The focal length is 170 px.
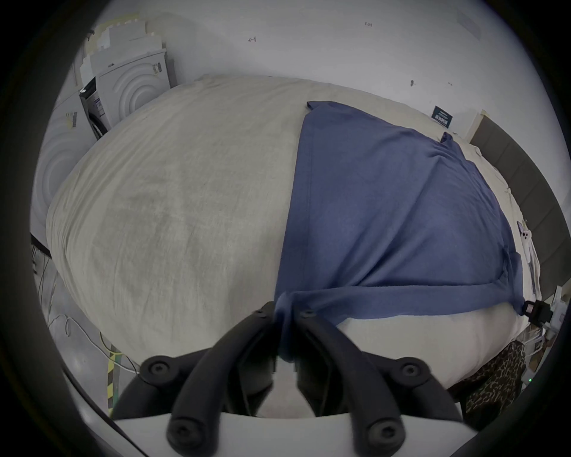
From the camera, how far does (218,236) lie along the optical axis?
14.6 cm

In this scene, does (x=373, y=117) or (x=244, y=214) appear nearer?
(x=244, y=214)

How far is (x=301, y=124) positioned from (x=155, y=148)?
0.276 meters

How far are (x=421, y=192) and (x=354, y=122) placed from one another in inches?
7.67

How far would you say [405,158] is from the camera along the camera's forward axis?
0.237m

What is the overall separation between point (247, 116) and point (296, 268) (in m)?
0.309

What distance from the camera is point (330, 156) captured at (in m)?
0.217

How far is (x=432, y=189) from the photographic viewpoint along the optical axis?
201mm

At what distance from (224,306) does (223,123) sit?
0.306 metres

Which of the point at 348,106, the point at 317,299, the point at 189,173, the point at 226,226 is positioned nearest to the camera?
the point at 317,299

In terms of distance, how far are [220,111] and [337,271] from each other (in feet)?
1.299

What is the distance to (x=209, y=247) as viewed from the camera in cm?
14.1

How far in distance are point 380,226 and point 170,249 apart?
210 millimetres

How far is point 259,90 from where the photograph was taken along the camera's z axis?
0.418 m

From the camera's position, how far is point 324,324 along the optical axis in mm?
75

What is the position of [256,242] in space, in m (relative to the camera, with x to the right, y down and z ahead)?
(-0.026, 0.012, 0.145)

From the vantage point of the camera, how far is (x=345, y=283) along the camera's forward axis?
5.00 inches

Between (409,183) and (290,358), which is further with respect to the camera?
(409,183)

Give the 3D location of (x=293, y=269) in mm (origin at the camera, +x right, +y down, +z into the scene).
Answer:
(6, 32, 132)

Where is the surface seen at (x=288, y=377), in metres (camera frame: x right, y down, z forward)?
(0.002, 0.111, 0.094)

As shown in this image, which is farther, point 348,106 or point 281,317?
point 348,106

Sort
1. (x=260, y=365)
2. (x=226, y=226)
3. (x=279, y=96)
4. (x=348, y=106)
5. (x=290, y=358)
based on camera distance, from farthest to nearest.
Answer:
1. (x=279, y=96)
2. (x=348, y=106)
3. (x=226, y=226)
4. (x=290, y=358)
5. (x=260, y=365)

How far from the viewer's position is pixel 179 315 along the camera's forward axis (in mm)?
108
